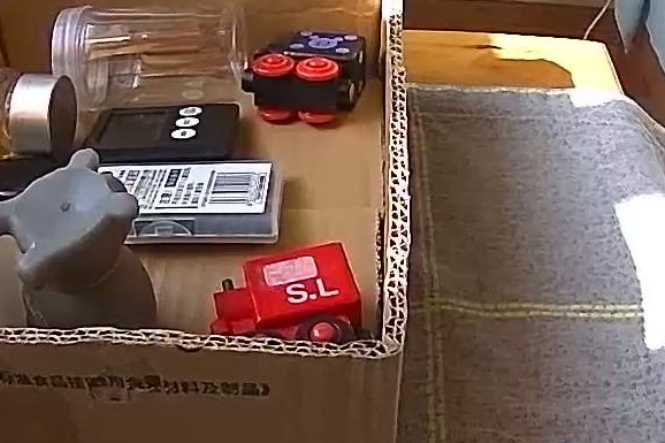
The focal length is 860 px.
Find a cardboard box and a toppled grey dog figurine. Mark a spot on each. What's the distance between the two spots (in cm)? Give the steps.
Cardboard box: at (173, 402), depth ≈ 24.6 cm
Toppled grey dog figurine: at (70, 220), depth ≈ 26.2 cm
Offset across the image ≈ 6.3 cm
Depth offset = 26.2 - 24.6 = 1.6 cm
Distance = sqrt(offset across the image^2 + depth offset^2) = sqrt(6.3^2 + 1.6^2) = 6.5 cm
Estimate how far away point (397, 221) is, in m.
0.270
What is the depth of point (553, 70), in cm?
47.2
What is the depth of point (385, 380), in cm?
23.3
